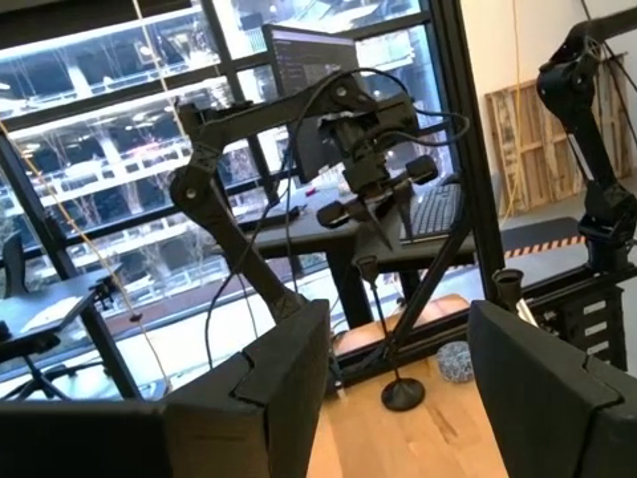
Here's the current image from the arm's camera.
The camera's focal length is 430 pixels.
<question>Is the surface at (255, 446) nearer than 0.08 metres to the camera or not? True or false?</question>
<answer>true</answer>
<question>Distance of the surface at (35, 387) from the lens, in m?</question>
<answer>2.86 metres</answer>
<question>Report the depth value at the surface at (73, 344). Report lengths in m.</question>
<answer>3.21 metres</answer>
